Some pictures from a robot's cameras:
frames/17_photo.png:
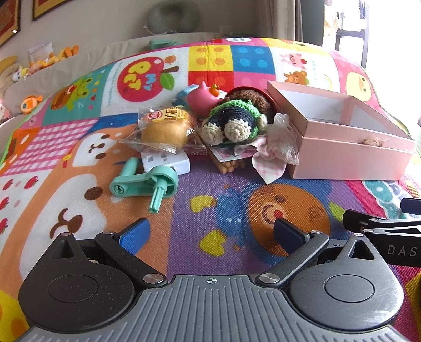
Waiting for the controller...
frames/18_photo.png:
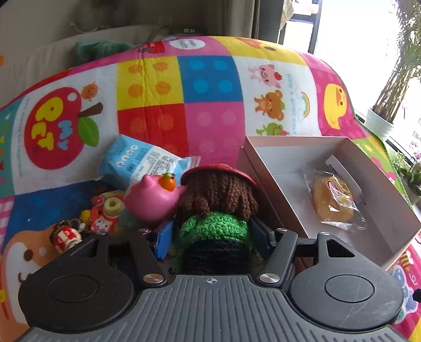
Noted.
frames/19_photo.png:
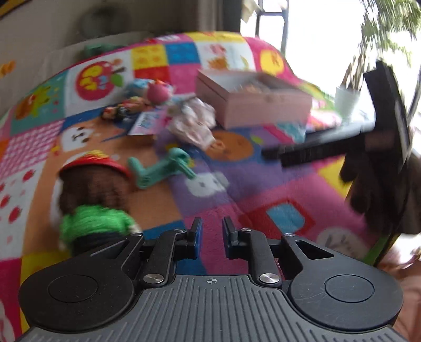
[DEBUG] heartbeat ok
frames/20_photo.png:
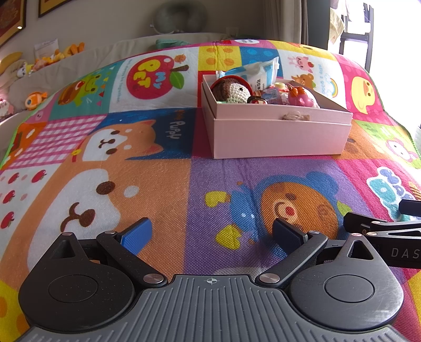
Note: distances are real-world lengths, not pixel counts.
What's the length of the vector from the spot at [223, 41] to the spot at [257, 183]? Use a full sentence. Going straight from the spot at [223, 41] to the spot at [257, 183] covers 43.5 centimeters.
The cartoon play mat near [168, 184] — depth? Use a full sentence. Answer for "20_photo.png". The cartoon play mat near [168, 184] has a depth from the camera of 20.0 centimeters.
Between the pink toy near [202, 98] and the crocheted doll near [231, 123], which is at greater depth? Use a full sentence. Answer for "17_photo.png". Measured from the camera, the farther of the pink toy near [202, 98] and the crocheted doll near [231, 123] is the pink toy.
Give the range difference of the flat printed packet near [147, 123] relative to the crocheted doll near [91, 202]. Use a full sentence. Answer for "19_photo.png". Relative to the crocheted doll near [91, 202], the flat printed packet near [147, 123] is further back by 16.1 centimeters.
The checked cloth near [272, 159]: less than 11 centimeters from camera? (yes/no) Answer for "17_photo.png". no
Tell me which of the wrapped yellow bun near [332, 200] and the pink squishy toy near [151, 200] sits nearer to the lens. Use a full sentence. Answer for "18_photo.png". From the camera's viewpoint, the closer of the wrapped yellow bun near [332, 200] and the pink squishy toy near [151, 200] is the pink squishy toy.
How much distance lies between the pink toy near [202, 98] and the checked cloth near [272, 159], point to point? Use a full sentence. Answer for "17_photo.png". The actual distance between the pink toy near [202, 98] and the checked cloth near [272, 159] is close to 12.7 centimeters.
